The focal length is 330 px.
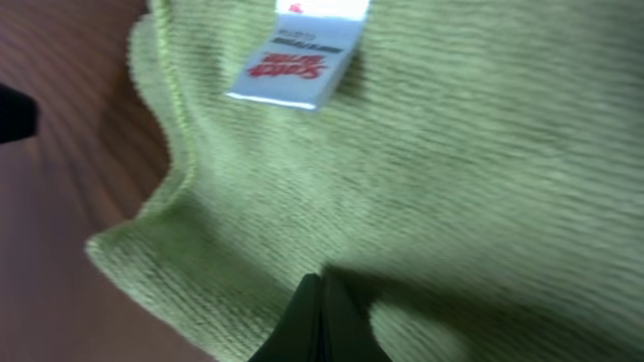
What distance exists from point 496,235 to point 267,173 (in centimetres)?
6.8

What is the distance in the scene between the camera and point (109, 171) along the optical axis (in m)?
0.181

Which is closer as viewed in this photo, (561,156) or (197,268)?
(561,156)

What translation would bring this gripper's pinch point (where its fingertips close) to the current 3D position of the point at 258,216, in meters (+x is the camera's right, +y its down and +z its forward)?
(-0.021, -0.022, 0.018)

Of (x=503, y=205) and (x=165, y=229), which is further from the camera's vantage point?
(x=165, y=229)

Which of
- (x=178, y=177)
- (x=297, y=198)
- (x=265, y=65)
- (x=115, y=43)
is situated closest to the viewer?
(x=265, y=65)

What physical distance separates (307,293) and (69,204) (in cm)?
18.5

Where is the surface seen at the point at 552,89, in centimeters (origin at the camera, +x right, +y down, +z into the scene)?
(4.4, -1.7, 6.1)

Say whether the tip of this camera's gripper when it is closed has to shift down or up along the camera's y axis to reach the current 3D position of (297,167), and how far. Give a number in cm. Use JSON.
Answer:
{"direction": "up", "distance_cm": 3.9}

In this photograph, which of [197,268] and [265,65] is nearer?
[265,65]

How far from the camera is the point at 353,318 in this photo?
6.7 cm

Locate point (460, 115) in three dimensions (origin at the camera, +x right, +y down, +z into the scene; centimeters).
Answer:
(3.0, -1.4, 7.0)

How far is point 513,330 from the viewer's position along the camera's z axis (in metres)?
0.072

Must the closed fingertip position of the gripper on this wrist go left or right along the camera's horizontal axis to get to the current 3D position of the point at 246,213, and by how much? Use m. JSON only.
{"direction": "left", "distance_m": 0.026}

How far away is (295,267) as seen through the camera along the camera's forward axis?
10.4cm

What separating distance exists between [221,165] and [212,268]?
0.120ft

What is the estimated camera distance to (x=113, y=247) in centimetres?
11.2

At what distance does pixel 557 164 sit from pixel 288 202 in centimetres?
7.1

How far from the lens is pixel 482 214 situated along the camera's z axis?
0.071m

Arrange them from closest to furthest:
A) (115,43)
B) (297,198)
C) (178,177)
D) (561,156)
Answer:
(561,156), (297,198), (178,177), (115,43)

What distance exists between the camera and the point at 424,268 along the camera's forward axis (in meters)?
0.081

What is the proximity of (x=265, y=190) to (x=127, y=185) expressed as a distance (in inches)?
4.06

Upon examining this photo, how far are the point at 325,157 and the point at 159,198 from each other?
7.7cm

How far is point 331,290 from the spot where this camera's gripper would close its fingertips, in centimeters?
1.7

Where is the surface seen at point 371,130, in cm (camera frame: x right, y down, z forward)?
(1.3, -1.2, 8.3)

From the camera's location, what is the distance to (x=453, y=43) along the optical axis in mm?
68

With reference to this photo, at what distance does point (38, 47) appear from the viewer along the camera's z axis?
260mm
